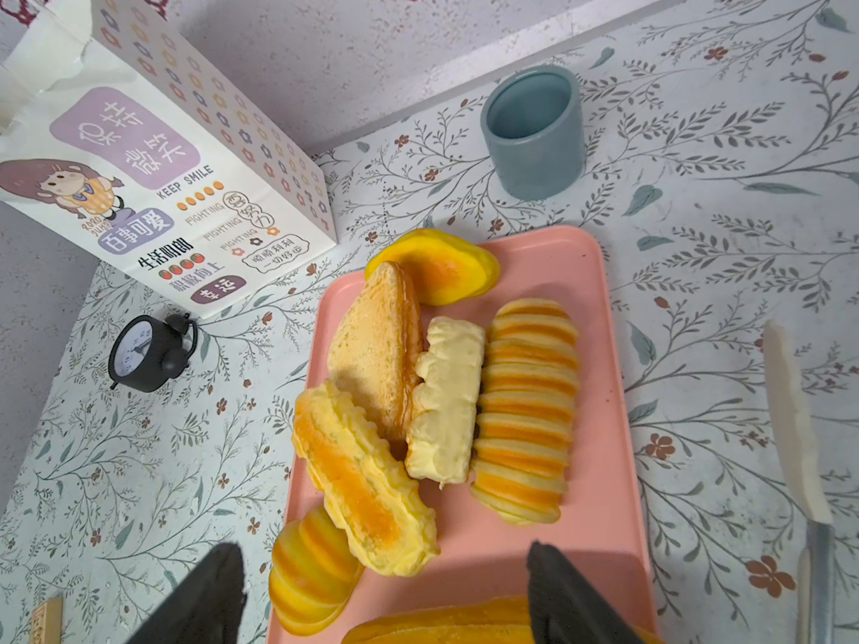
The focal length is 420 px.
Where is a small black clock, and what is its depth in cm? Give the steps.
Position in the image: (149, 358)
Endpoints: (153, 318), (153, 390)
Size in the image = 390 - 318 = 72 px
Real size ~ 8.4 cm
Distance = focal length * real size / size in the image = 420 * 8.4 / 72 = 49.0 cm
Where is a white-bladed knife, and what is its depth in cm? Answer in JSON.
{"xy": [806, 473], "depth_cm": 19.6}
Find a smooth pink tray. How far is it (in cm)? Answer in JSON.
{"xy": [551, 258], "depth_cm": 35.2}
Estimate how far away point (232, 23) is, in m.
0.49
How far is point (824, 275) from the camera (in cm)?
26.5
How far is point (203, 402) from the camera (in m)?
0.49
